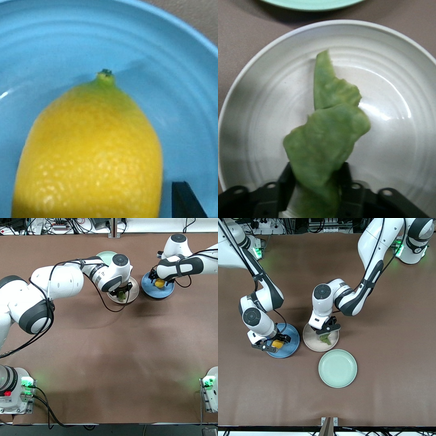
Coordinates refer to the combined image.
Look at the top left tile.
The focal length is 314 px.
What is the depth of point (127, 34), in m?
0.143
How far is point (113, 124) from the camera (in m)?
0.114
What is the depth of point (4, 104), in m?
0.159
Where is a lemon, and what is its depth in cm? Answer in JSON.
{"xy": [87, 174], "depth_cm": 10.5}
